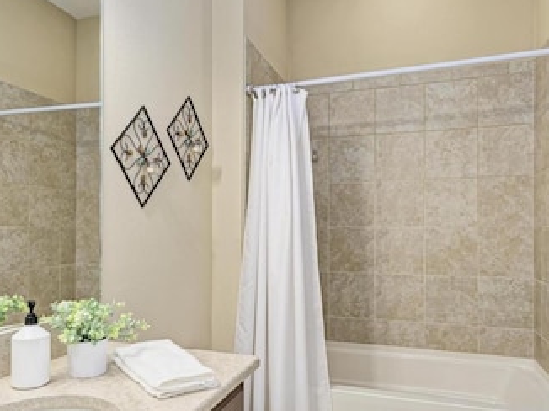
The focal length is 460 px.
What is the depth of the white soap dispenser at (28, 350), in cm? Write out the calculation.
Opposite edges: (31, 299), (31, 389)
True span ≈ 21.6 cm
Span in pixels = 389 - 299 = 90 px
Depth = focal length * true span / span in pixels = 460 * 21.6 / 90 = 110.4 cm
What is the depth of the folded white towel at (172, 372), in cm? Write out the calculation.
Opposite edges: (114, 351), (218, 383)
True span ≈ 27.9 cm
Span in pixels = sqrt((218 - 114)^2 + (383 - 351)^2) = 109 px
Depth = focal length * true span / span in pixels = 460 * 27.9 / 109 = 117.7 cm
